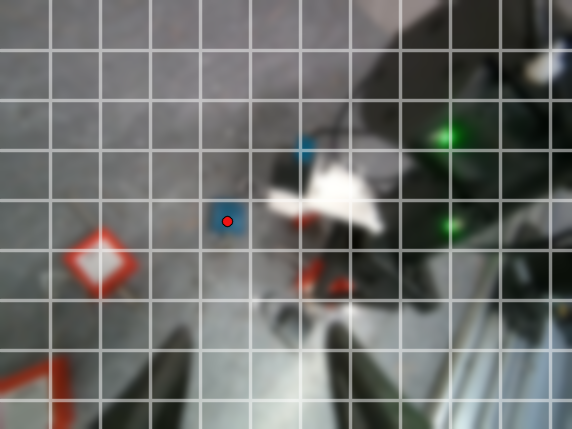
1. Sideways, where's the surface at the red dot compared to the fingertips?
Left: 3.2 centimetres.
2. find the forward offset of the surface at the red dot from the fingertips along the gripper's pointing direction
Around 16.5 centimetres.
